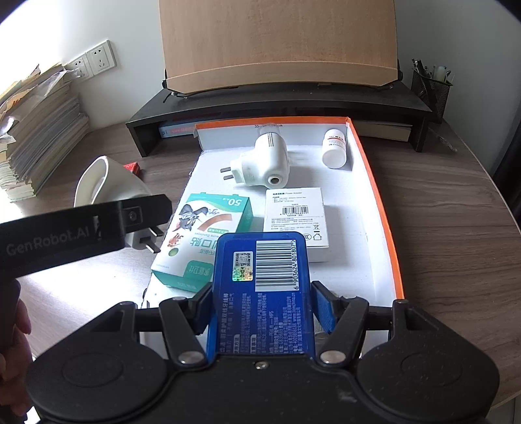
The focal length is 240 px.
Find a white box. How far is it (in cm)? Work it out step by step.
Pixel: (292, 209)
Edge pixels: (263, 226), (325, 224)
Size in the image = sqrt((325 - 263)**2 + (226 - 224)**2) = 62 px
Actual size ~ 5.8 cm
Depth = focal length * actual size / size in the image = 240 * 5.8 / 62 = 22.5 cm
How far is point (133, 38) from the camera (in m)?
0.378
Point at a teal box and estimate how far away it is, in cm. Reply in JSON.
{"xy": [183, 264], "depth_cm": 20.2}
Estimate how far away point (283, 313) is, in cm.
11.2
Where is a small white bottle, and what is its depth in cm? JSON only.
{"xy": [333, 144], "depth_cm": 28.5}
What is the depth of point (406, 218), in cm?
24.5
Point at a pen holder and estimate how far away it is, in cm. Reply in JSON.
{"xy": [433, 92], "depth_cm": 33.7}
